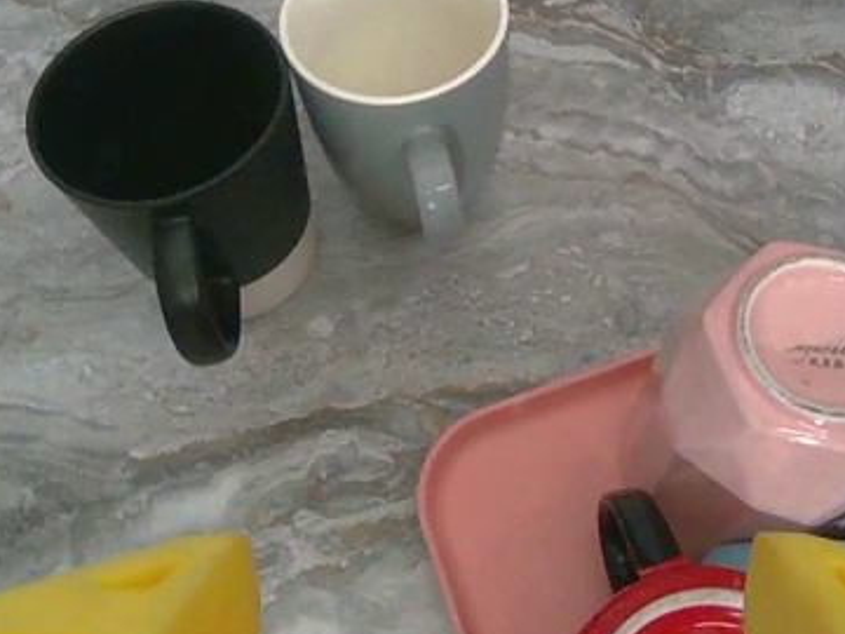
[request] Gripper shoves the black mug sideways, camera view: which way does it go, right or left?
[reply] left
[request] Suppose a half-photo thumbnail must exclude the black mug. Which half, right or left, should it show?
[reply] right
